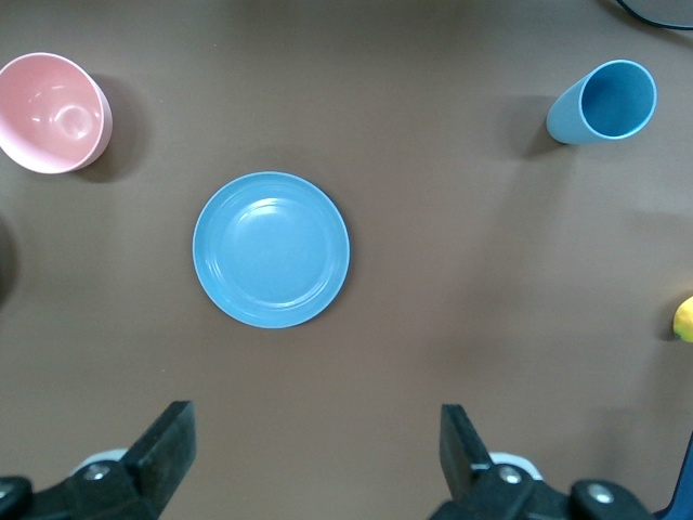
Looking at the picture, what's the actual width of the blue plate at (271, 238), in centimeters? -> 20.0 cm
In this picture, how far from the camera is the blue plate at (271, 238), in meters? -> 0.548 m
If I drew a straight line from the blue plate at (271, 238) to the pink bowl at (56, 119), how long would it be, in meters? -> 0.309 m
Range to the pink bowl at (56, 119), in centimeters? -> 52.6 cm
